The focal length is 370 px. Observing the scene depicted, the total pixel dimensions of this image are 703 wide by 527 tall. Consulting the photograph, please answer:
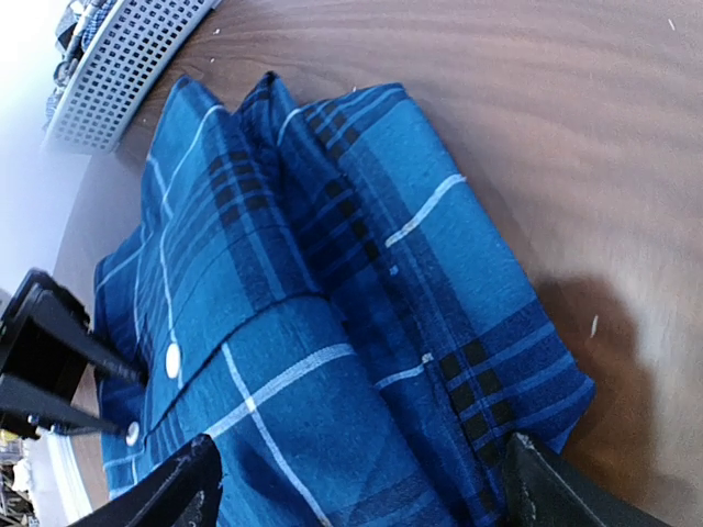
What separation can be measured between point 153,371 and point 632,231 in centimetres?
20.0

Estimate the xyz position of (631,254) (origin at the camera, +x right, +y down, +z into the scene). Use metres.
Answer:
(0.082, -0.002, 0.090)

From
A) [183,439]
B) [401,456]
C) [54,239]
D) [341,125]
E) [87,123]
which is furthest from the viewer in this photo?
[54,239]

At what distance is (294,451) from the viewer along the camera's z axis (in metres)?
0.090

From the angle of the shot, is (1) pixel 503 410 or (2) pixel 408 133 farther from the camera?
(2) pixel 408 133

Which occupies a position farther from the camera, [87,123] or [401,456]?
[87,123]

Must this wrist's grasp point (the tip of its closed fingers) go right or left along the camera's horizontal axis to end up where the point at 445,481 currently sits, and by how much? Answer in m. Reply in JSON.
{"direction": "right", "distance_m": 0.024}

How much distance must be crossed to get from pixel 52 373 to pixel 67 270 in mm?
403

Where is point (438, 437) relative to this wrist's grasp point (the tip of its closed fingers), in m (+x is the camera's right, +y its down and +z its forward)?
(0.022, -0.004, 0.004)

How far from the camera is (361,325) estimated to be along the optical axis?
120 millimetres

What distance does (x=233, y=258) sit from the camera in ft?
0.373

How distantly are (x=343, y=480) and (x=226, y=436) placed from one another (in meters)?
0.039

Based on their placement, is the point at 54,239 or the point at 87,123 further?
the point at 54,239

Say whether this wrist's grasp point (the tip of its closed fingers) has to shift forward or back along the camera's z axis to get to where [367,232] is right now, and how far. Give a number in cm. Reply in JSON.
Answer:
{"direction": "forward", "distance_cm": 3.5}

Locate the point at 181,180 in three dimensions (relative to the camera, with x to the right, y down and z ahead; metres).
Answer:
(-0.082, -0.038, 0.159)

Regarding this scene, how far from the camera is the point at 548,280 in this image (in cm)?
10.4

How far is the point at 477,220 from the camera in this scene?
0.106 m

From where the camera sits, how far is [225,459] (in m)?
0.098

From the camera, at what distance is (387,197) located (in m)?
0.125

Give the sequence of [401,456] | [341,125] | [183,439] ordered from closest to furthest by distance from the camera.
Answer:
1. [401,456]
2. [183,439]
3. [341,125]

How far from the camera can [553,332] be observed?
0.090 m

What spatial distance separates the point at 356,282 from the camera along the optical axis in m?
0.126

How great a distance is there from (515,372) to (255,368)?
0.236ft

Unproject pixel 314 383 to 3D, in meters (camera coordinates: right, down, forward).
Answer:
(-0.011, 0.032, 0.093)

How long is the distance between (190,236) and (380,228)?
0.240 ft

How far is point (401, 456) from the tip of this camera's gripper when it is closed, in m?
0.013

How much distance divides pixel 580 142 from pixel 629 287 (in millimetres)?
51
